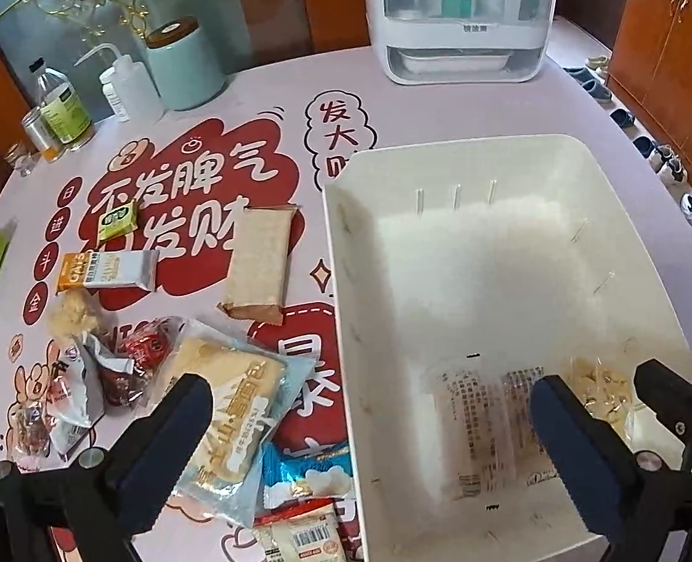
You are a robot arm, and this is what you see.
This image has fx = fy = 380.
Operator: What's the length of the vector from the barcode sachet @ x=308, y=550 to the large light-blue bread pack @ x=231, y=408?
Robot: 5in
Operator: How far apart, point to point, are pixel x=289, y=452 and the brown-ended bar @ x=259, y=260?
Robot: 7in
Operator: Say whether the barcode sachet @ x=308, y=550 is located less than 20in from the camera that shot this. (Y/N)
Robot: Y
Operator: What's the depth to the brown-ended bar @ x=259, y=260?
Robot: 13in
Operator: The orange-white box @ x=108, y=271 vs the large light-blue bread pack @ x=231, y=408, which is nearer the lens?
Robot: The large light-blue bread pack
Operator: Which of these is closer to the viewer: the mint canister @ x=185, y=63 or the blue-silver bag @ x=308, y=476?
Robot: The blue-silver bag
Operator: Estimate the distance between the camera and pixel x=276, y=143.
Robot: 17in
